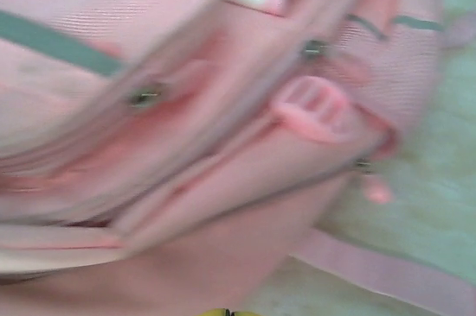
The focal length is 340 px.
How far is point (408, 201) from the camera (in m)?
0.247
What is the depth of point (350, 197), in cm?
25.6
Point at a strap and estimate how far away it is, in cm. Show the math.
Location: (429, 288)
Endpoints: (394, 298), (408, 262)
Span in the image = sqrt((408 - 394)^2 + (298 - 262)^2) = 39 px
Actual span: about 2.7 cm
Distance from the camera = focal length * actual span / span in the image = 340 * 2.7 / 39 = 23.5 cm
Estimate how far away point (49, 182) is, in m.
0.126
